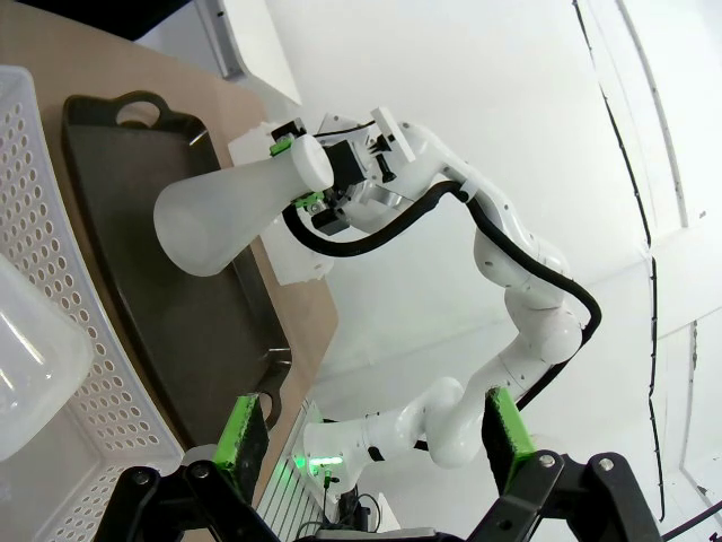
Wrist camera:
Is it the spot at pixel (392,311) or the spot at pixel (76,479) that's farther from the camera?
the spot at pixel (392,311)
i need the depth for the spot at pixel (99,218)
roughly 12.5 in
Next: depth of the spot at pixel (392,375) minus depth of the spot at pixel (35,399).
roughly 60.3 in
